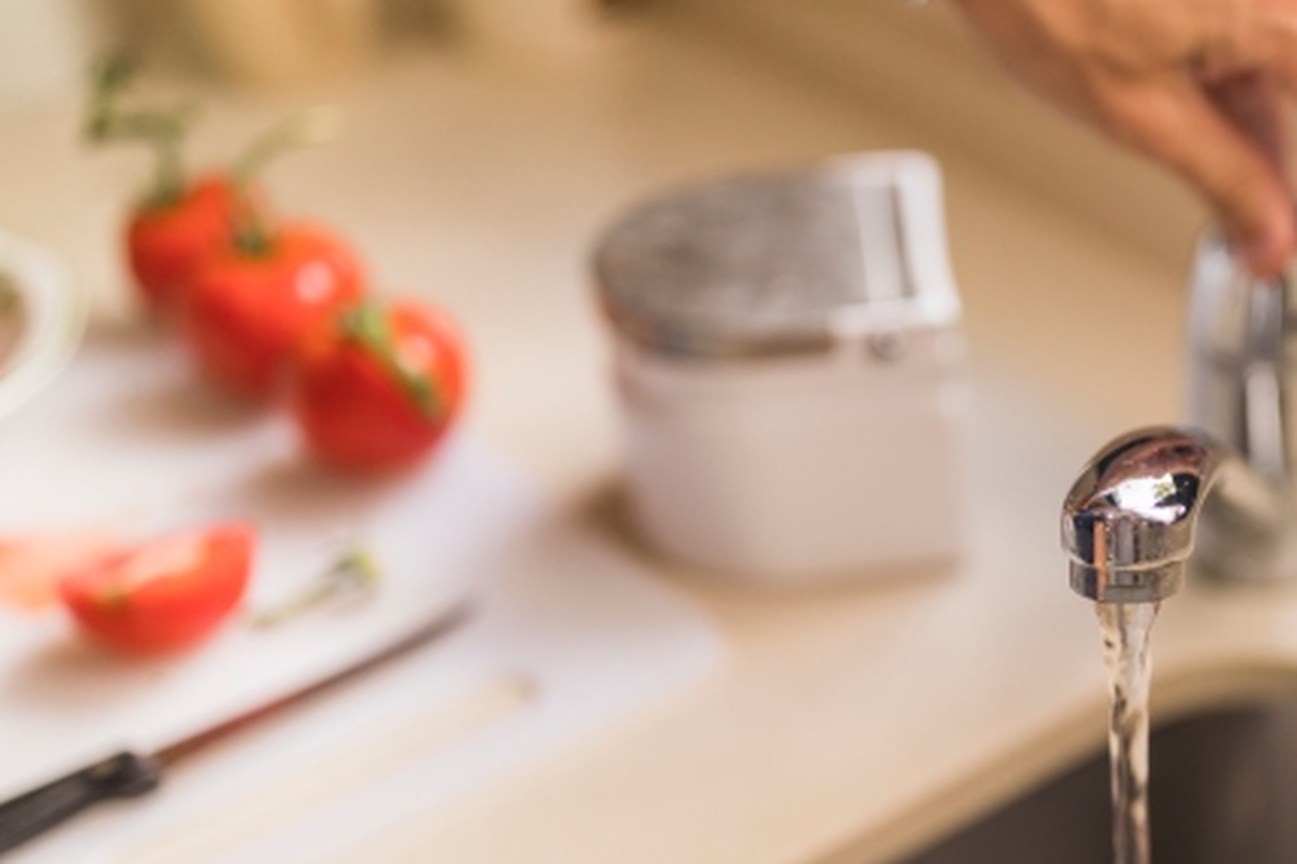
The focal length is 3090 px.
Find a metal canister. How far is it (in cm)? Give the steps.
Location: (792, 368)
Edges: (771, 174), (813, 580)
Span in pixels = √((813 − 771)² + (580 − 174)²) = 408 px
Actual span ≈ 14.0 cm
Depth = focal length × actual span / span in pixels = 3090 × 14.0 / 408 = 106.0 cm
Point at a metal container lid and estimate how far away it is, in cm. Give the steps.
Location: (783, 262)
Edges: (598, 283), (943, 241)
Span in pixels = √((943 − 598)² + (283 − 241)²) = 348 px
Actual span ≈ 12.0 cm
Depth = focal length × actual span / span in pixels = 3090 × 12.0 / 348 = 106.6 cm
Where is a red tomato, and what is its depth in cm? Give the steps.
Location: (162, 589)
Edges: (77, 619), (250, 559)
Span in pixels = √((250 − 77)² + (619 − 559)²) = 183 px
Actual span ≈ 6.2 cm
Depth = focal length × actual span / span in pixels = 3090 × 6.2 / 183 = 104.7 cm
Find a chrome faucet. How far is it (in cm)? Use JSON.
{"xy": [1237, 428], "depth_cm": 105.3}
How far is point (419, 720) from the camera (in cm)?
103.8
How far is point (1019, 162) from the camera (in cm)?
135.2
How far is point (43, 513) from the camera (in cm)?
113.2
